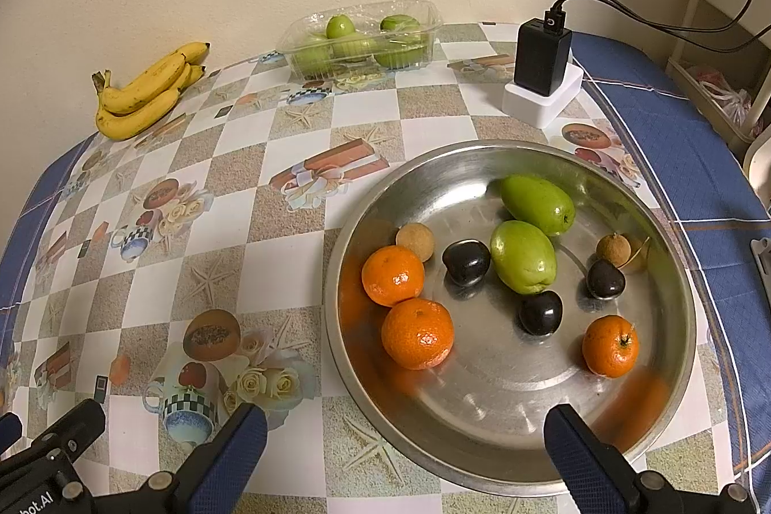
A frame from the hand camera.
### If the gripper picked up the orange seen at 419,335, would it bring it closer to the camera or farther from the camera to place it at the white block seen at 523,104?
Farther

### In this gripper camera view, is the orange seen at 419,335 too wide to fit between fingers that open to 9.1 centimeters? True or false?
False

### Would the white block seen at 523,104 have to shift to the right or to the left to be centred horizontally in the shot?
Left

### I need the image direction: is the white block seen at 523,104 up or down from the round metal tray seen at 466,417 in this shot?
Up

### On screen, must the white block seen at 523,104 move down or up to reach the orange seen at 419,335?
Down

